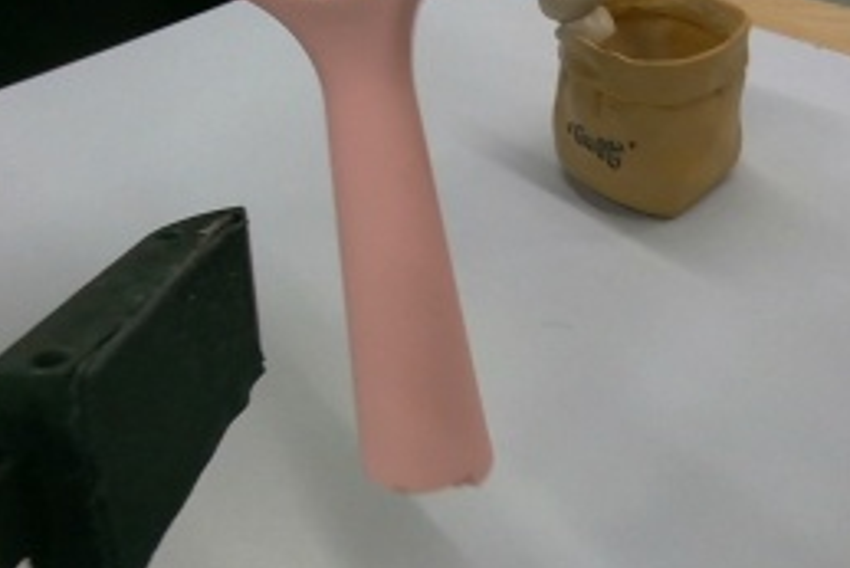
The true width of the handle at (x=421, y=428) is 2 centimetres.
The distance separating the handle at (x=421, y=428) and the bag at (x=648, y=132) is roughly 17 centimetres.
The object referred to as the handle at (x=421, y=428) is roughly 9 centimetres long.
